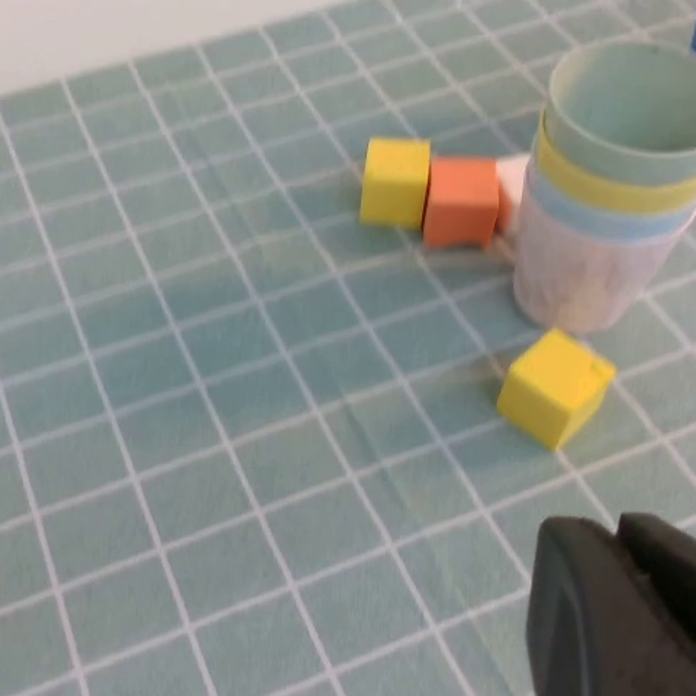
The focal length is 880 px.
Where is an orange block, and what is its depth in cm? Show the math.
Pixel: (463, 199)
Opposite edges: (461, 158), (461, 244)
Apparent span = 244 - 158 = 86 px
Real span ~ 4.7 cm
Distance from the camera = focal length * real span / apparent span = 880 * 4.7 / 86 = 48.1 cm
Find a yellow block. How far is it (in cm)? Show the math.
Pixel: (557, 383)
Opposite edges: (523, 428), (583, 347)
Apparent span = sqrt((583 - 523)**2 + (428 - 347)**2) = 101 px
Real span ~ 4.8 cm
Distance from the camera = focal length * real span / apparent span = 880 * 4.8 / 101 = 41.8 cm
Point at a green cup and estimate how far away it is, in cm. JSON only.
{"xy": [637, 112], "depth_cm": 40.5}
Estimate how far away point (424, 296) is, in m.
0.489
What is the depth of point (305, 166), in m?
0.561
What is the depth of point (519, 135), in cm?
57.2
